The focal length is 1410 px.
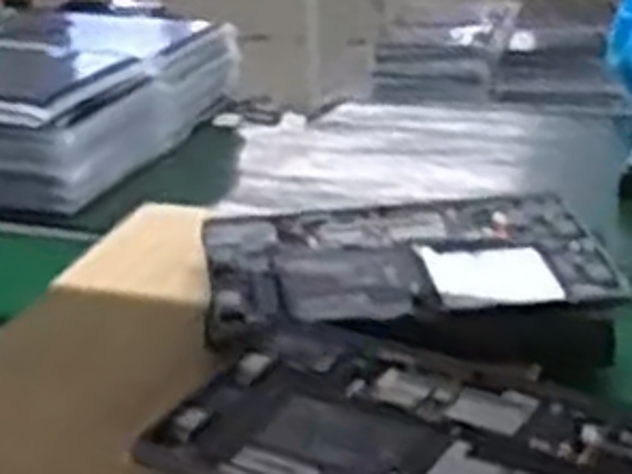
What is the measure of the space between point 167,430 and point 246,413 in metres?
0.05

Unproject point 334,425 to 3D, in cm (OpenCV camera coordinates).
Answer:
(0.9, 9.9, 74.3)

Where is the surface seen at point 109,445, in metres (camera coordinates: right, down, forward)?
(-0.107, 0.109, 0.728)

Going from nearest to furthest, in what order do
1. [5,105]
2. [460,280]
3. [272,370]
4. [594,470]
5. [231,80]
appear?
[594,470] < [272,370] < [460,280] < [5,105] < [231,80]

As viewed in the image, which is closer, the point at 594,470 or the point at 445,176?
the point at 594,470

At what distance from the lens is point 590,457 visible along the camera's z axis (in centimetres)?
71.8

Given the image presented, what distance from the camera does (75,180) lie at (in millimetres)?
1136

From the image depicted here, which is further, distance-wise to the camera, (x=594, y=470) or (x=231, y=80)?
(x=231, y=80)

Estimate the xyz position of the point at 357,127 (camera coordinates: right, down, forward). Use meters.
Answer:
(0.038, -0.101, 1.320)

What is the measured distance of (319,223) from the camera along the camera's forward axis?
987 mm

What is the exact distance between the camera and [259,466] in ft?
2.31

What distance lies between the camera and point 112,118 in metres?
1.18

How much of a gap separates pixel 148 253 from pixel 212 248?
0.204 ft

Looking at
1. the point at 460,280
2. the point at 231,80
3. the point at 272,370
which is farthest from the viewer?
the point at 231,80

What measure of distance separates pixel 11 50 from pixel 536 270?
1.923 ft

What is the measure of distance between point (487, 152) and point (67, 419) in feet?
2.01

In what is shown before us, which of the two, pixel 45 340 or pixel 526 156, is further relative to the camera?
pixel 526 156

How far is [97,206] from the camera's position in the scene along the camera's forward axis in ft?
3.79

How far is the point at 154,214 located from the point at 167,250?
0.168 ft

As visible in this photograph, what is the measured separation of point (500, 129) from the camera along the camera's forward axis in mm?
1290

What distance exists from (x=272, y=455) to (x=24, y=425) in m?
0.14

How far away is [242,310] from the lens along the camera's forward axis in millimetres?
862

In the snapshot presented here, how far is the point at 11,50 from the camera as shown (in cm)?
127.5
